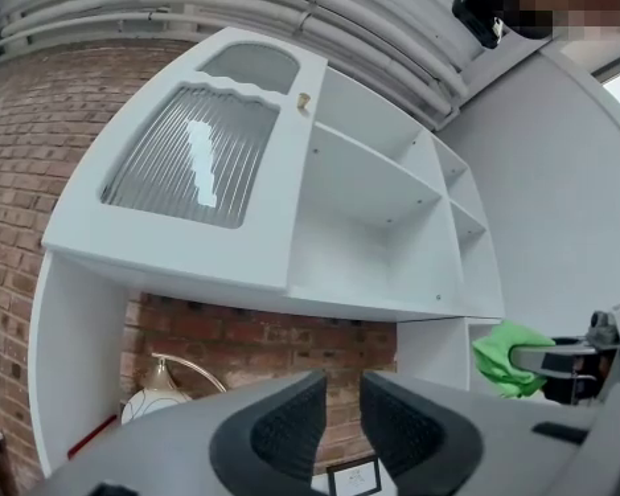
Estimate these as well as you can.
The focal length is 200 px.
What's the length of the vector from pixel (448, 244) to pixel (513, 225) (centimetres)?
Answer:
Approx. 73.9 cm.
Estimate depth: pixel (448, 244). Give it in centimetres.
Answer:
Approx. 42.9 cm.
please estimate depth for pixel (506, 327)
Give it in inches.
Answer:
Approx. 6.4 in.
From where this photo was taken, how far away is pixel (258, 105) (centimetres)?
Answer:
Approx. 31.4 cm.
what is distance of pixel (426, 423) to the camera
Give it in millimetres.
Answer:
Approx. 48 mm.
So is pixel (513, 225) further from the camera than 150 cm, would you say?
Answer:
No.
